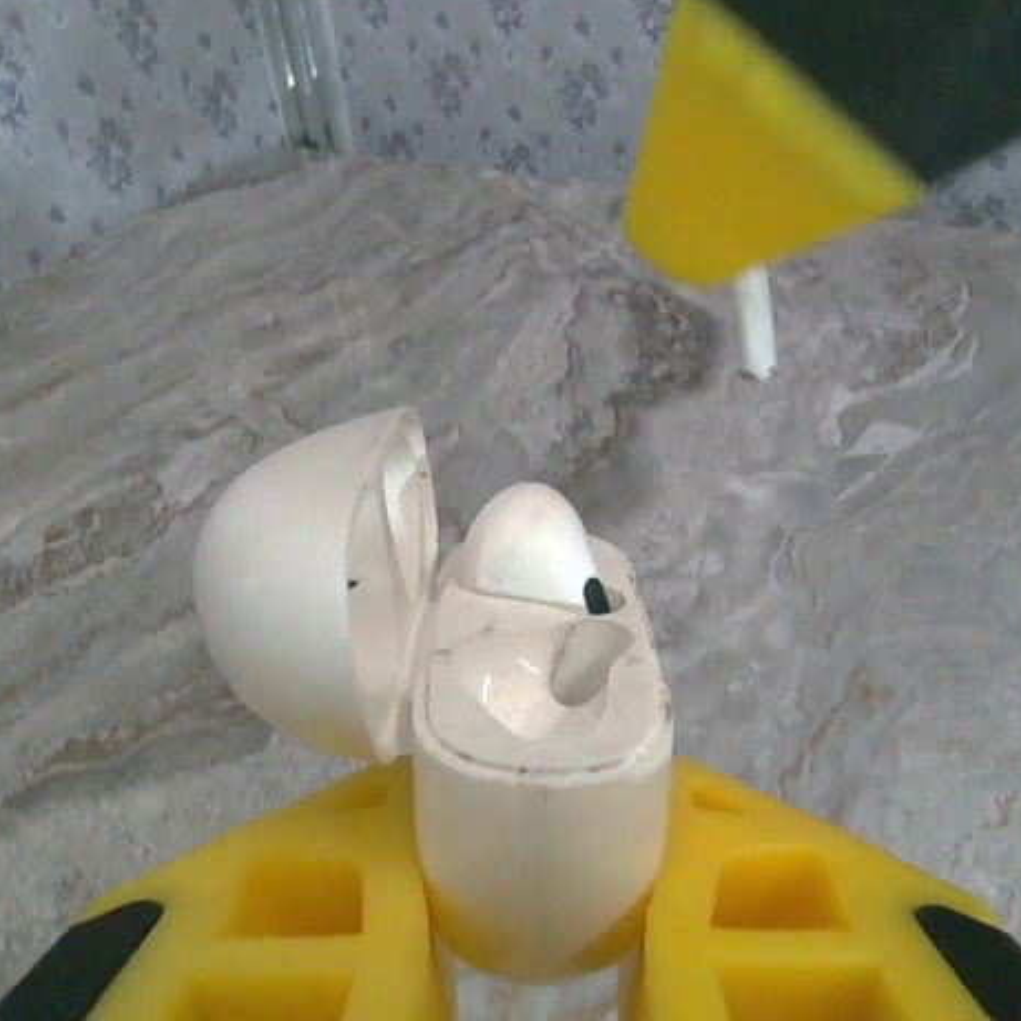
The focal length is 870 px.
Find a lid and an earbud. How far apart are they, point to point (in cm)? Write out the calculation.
Lid: pixel (317, 545), depth ≈ 6.3 cm
Earbud: pixel (528, 545), depth ≈ 8.4 cm
Offset across the image ≈ 1.5 cm
Depth offset = 8.4 - 6.3 = 2.1 cm
Straight-line distance = sqrt(offset across the image^2 + depth offset^2) = sqrt(1.5^2 + 2.1^2) = 2.6 cm
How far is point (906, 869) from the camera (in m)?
0.066
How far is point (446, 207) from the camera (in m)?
0.578
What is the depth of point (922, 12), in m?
0.085
